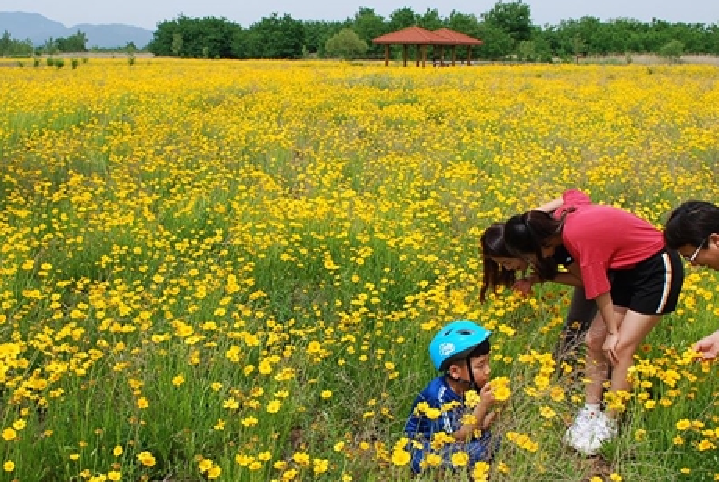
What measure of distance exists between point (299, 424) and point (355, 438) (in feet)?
1.21

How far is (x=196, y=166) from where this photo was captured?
25.2 ft

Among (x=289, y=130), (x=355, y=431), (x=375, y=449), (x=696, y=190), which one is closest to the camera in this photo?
(x=375, y=449)

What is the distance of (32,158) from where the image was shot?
7.70 meters

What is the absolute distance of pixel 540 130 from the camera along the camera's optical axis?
10407mm

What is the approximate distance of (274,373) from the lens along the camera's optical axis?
11.3 feet

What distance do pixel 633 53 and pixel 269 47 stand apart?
1309 inches

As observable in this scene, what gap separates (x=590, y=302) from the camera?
3.79m

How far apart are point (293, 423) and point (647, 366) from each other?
1645 mm

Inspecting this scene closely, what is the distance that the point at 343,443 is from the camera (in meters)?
2.59

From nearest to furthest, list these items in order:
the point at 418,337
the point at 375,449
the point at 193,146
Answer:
the point at 375,449, the point at 418,337, the point at 193,146

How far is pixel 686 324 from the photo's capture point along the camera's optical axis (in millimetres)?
3935

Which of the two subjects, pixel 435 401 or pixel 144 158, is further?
pixel 144 158

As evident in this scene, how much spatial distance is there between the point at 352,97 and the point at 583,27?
54.9m

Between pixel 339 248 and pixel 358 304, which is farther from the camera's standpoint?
pixel 339 248

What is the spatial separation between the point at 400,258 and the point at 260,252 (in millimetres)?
1047

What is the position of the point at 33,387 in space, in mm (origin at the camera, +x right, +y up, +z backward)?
(-1449, -649, -2864)

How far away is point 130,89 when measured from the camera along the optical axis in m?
15.0

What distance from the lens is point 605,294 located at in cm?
320

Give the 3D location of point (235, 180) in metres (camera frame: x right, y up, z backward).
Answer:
(-1.33, 0.63, -7.07)

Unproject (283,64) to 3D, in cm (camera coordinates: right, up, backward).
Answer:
(-413, 946, -3647)

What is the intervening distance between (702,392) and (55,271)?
406 cm
